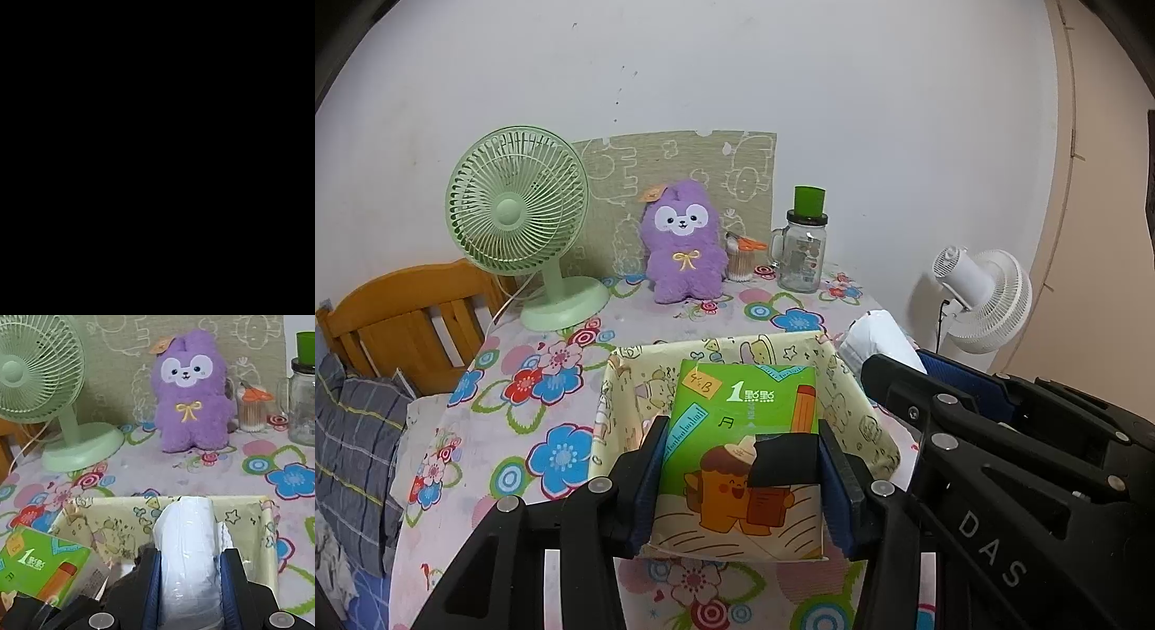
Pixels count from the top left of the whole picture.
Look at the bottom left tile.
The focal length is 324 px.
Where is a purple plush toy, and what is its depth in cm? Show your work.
Location: (190, 396)
Endpoints: (154, 394), (225, 387)
Size in the image = √((225 − 154)² + (394 − 387)²) = 71 px
Actual size ≈ 12.4 cm
Depth = focal length × actual size ÷ size in the image = 324 × 12.4 ÷ 71 = 56.6 cm
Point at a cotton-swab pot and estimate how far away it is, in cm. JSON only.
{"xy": [253, 412], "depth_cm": 57.0}
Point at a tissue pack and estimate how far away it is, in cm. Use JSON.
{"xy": [30, 580], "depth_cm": 11.9}
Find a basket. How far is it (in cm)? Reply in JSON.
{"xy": [109, 522], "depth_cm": 31.2}
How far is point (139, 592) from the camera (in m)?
0.091
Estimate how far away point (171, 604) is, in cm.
10.1
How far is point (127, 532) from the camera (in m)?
0.314
